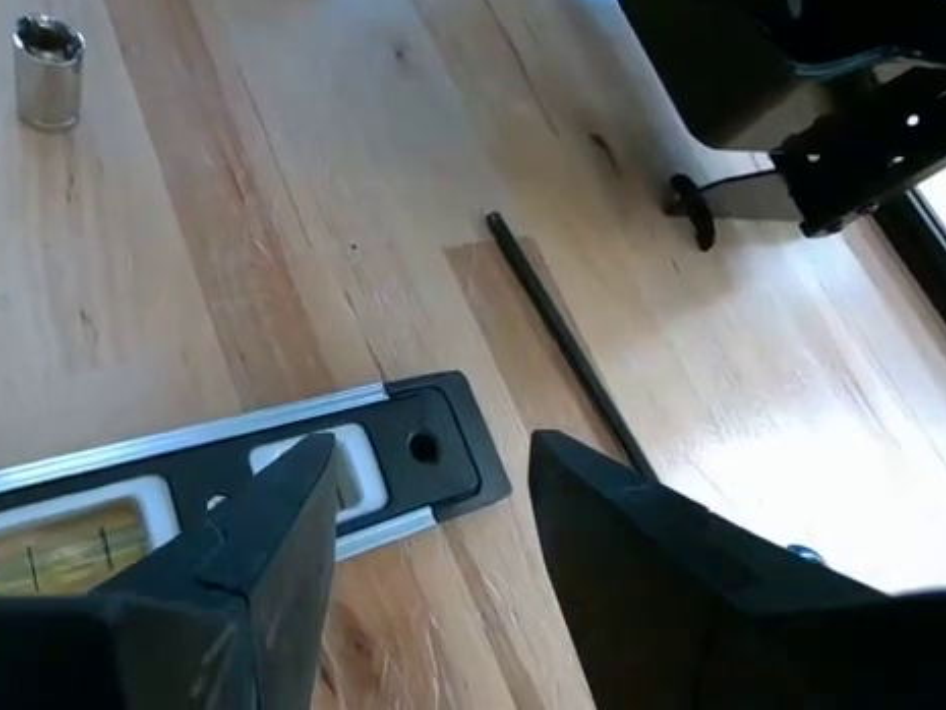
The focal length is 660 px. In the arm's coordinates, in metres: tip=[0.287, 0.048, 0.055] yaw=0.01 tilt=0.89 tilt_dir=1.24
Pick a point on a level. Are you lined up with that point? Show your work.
Level: pixel (23, 529)
Spot straight below the gripper: (310, 537)
Gap right in the picture: about -0.065 m
Gap up in the picture: about -0.006 m
Picture right, in the arm's axes = (cos(yaw), sin(yaw)) = (cos(0.01), sin(0.01)) = (1.000, 0.010)
Picture up, in the arm's axes = (-sin(yaw), cos(yaw)) = (-0.010, 1.000)
Move = gap right * picture right + gap up * picture up = -0.065 * (1.000, 0.010) + (-0.006) * (-0.010, 1.000) = (-0.065, -0.007) m
New position = tip + move = (0.287, 0.048) + (-0.065, -0.007) = (0.222, 0.041) m
Length of the move = sqrt((-0.065)^2 + (-0.007)^2) = 0.065 m
Lined up (within 0.02 m)? 0.065 >= 0.02, so no
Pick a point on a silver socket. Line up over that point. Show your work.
Silver socket: pixel (45, 39)
Spot straight below the gripper: (310, 537)
Gap right in the picture: about -0.086 m
Gap up in the picture: about 0.117 m
Picture right, in the arm's axes = (cos(yaw), sin(yaw)) = (cos(0.01), sin(0.01)) = (1.000, 0.010)
Picture up, in the arm's axes = (-sin(yaw), cos(yaw)) = (-0.010, 1.000)
Move = gap right * picture right + gap up * picture up = -0.086 * (1.000, 0.010) + 0.117 * (-0.010, 1.000) = (-0.087, 0.116) m
New position = tip + move = (0.287, 0.048) + (-0.087, 0.116) = (0.200, 0.164) m
Length of the move = sqrt((-0.087)^2 + 0.116^2) = 0.145 m
Lined up already (within 0.02 m)? 0.145 >= 0.02, so no
